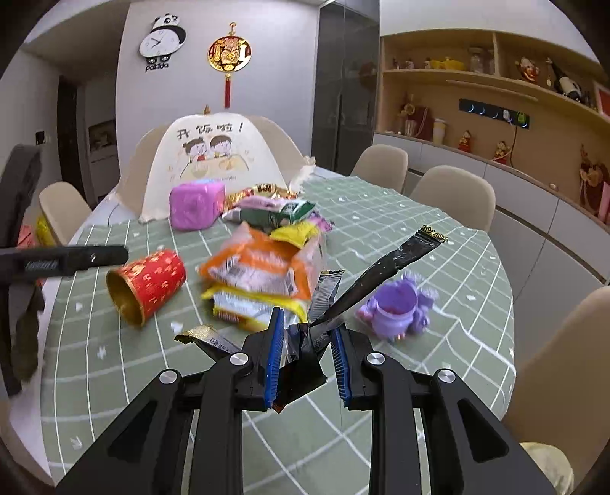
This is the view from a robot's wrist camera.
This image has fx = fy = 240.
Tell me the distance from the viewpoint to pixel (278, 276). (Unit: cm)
26.6 cm.
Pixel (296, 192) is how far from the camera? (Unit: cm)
The camera is 54.8 cm from pixel (296, 192).
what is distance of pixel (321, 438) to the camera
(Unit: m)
0.136 m.
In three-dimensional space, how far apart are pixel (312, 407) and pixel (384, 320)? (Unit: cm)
They're about 10.2 cm apart.
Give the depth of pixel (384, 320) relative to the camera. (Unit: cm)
I'd estimate 20.6 cm.
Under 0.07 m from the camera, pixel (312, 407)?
Nope
